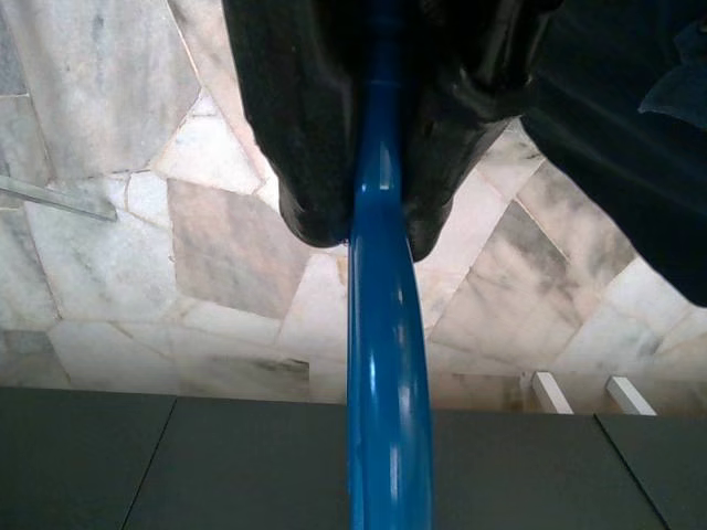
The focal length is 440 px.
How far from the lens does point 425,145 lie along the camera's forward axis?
0.064 m

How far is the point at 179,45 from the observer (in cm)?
68.2

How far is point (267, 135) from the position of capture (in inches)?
2.46

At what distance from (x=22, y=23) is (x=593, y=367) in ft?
4.168

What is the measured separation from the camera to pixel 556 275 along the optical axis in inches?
36.22

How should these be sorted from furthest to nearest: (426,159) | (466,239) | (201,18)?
(466,239) → (201,18) → (426,159)

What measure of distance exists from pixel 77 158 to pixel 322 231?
84.7 centimetres

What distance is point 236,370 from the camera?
3.182ft

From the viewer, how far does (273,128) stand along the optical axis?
61mm

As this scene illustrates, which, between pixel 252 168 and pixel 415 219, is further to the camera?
pixel 252 168

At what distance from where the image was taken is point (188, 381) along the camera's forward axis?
0.977 meters

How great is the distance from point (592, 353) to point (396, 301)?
3.672ft

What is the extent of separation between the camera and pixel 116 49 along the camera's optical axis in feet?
2.234

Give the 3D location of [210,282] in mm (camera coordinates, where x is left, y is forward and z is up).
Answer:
(283, 878, -20)

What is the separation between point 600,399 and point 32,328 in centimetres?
129.1

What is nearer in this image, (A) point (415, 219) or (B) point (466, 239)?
(A) point (415, 219)

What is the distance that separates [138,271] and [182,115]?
31.9cm

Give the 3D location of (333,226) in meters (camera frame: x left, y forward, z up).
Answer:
(0.004, 0.079, 0.008)

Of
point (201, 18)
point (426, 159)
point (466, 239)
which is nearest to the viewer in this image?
point (426, 159)

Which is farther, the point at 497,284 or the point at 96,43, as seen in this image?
the point at 497,284

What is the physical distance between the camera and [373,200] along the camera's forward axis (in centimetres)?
6.5

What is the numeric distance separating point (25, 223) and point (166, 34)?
44.1 cm

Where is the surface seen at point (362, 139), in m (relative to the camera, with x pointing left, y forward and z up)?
(-0.002, 0.066, 0.020)
